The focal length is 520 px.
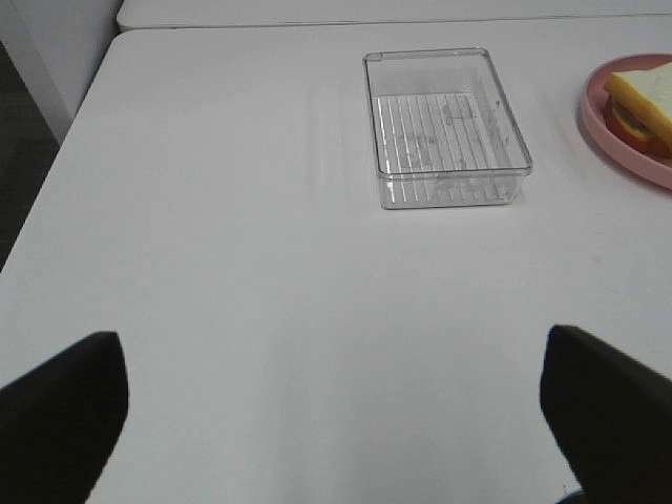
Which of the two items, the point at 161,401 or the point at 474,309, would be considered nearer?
the point at 161,401

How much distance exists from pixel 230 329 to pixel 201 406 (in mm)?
62

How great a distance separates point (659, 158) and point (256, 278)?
400 mm

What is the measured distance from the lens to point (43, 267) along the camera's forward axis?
44.4 cm

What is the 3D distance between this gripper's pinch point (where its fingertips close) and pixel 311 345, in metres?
0.276

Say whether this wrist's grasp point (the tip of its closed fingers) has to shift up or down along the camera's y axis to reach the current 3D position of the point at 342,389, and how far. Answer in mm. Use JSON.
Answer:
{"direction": "down", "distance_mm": 82}

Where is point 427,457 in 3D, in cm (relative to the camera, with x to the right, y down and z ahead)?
(6.1, 14.8, 33.9)

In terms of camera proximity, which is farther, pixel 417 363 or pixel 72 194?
pixel 72 194

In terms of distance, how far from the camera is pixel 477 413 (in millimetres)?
357

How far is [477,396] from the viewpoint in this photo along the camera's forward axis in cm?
36.4

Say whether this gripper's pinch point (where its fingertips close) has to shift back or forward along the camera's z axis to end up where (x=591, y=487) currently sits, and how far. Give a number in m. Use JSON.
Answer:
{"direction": "back", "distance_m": 0.018}

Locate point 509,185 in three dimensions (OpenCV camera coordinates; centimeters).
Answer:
(15.7, -3.9, 46.5)

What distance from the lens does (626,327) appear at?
397 mm

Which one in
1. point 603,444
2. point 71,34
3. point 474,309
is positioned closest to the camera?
point 603,444

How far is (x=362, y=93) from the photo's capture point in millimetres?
595

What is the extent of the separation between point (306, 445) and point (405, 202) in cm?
23.2

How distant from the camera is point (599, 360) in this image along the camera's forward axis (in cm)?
10.0

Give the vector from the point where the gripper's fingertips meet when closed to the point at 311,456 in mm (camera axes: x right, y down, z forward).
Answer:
(-15, 116, 219)

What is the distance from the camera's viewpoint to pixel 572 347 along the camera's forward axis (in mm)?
108

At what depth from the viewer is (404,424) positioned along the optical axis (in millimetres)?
352

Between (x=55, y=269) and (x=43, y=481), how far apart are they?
15.73 inches

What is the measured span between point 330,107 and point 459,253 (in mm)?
234

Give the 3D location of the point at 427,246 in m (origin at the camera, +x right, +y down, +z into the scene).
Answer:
(0.082, 0.015, 0.451)

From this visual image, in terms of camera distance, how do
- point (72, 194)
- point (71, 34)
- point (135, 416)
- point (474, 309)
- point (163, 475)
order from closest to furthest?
point (163, 475)
point (135, 416)
point (474, 309)
point (72, 194)
point (71, 34)

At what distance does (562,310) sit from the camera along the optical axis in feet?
1.338

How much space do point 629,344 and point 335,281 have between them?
0.740 ft
